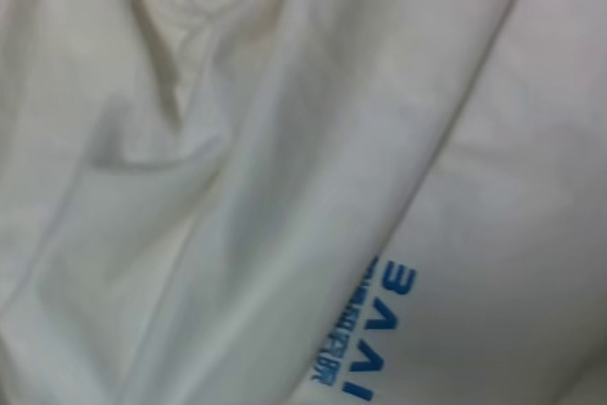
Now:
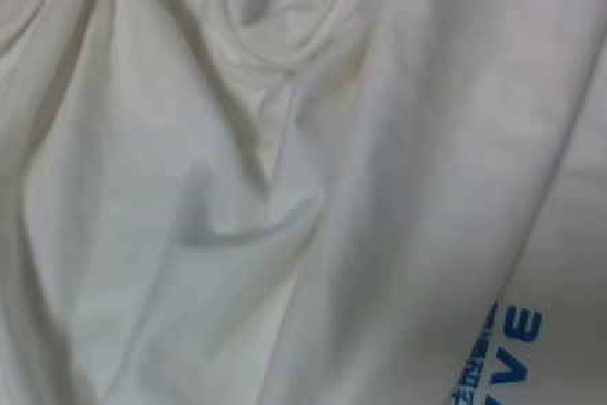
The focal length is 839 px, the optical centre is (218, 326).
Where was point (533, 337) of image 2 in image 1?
[406, 291]
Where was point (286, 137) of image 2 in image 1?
[203, 77]
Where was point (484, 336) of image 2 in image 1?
[363, 285]
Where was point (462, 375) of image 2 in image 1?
[340, 318]
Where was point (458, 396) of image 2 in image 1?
[335, 337]
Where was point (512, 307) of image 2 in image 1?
[391, 262]
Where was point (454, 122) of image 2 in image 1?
[358, 83]
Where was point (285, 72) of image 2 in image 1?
[207, 15]
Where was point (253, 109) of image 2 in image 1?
[175, 47]
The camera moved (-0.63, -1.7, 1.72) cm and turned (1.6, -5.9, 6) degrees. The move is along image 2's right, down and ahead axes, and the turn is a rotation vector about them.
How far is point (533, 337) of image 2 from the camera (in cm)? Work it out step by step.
In image 1: (406, 291)
Lens distortion: small
Without the rotation = (406, 291) rotated by (-1.6, 5.9, -6) degrees = (495, 289)
Shift in y = 289 − 337 = -48 px
Pixels from centre = 289 − 326 = -37 px
Depth = (focal length × move down − pixels from centre × move ahead) / shift = (839 × (-1.7) − (-37) × 1.72) / (-48) = (-1426.3 − (-63.64)) / (-48) = -1362.66 / (-48) = 28.4 cm
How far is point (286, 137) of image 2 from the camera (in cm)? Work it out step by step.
In image 1: (203, 77)
Lens distortion: small
Without the rotation = (203, 77) rotated by (-1.6, 5.9, -6) degrees = (265, 100)
Shift in y = 100 − 137 = -37 px
Pixels from centre = 100 − 326 = -226 px
Depth = (focal length × move down − pixels from centre × move ahead) / shift = (839 × (-1.7) − (-226) × 1.72) / (-37) = (-1426.3 − (-388.72)) / (-37) = -1037.58 / (-37) = 28.0 cm
